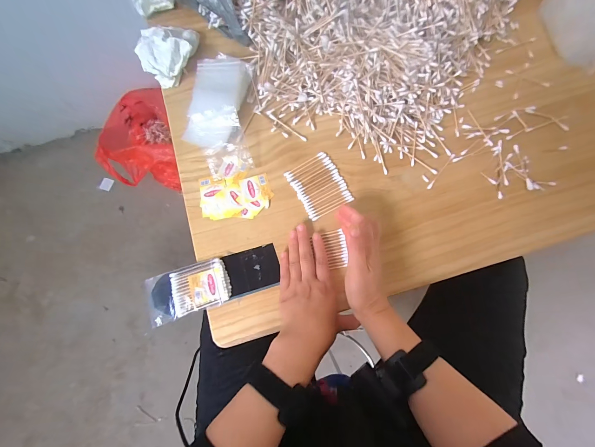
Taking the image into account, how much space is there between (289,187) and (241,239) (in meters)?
0.106

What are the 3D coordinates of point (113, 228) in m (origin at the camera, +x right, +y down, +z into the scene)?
(-0.665, 0.019, 0.974)

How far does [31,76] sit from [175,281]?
3.345ft

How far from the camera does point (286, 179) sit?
411mm

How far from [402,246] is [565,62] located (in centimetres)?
43.6

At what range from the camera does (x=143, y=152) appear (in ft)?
2.847

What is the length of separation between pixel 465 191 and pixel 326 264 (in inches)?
9.55

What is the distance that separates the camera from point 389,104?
1.359 ft

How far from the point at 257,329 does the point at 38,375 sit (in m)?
0.931

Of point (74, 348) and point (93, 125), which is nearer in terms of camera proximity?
point (74, 348)

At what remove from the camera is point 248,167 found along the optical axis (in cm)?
41.1

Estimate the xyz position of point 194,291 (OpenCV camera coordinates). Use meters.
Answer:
(-0.139, 0.091, 0.364)

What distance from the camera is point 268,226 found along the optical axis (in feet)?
1.307

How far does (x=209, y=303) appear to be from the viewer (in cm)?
36.5

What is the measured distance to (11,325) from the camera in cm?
92.6

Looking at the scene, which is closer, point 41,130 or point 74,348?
point 74,348

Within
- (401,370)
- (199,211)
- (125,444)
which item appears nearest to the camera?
(401,370)

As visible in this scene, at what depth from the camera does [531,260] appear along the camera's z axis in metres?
0.980

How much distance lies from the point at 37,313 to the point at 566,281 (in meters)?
1.836

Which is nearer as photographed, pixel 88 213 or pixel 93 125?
pixel 88 213

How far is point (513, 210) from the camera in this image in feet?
1.325

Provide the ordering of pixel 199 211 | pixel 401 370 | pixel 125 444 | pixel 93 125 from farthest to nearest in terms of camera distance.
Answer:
pixel 93 125
pixel 125 444
pixel 199 211
pixel 401 370

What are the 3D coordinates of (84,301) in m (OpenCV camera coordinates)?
(-0.718, 0.263, 0.910)
